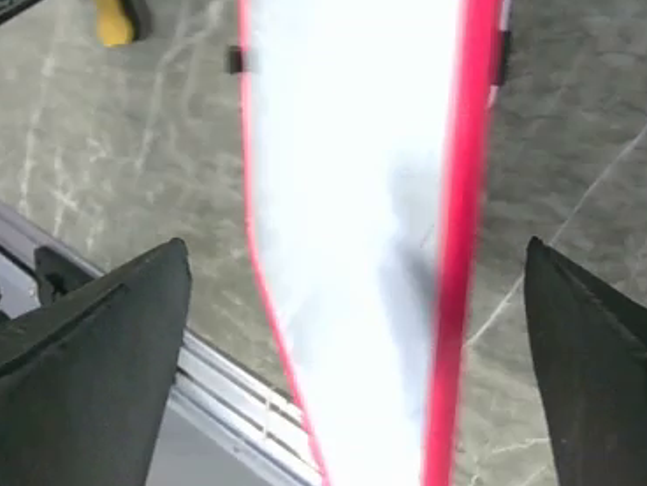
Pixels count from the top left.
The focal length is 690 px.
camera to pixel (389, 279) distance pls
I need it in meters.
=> 0.167 meters
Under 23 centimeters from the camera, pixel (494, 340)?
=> no
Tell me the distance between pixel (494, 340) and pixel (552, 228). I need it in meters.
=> 0.079 meters
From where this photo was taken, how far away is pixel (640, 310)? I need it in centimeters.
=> 9.9 centimeters
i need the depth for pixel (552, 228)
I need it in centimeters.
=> 33.7 centimeters
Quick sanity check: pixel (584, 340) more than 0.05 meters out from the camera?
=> yes
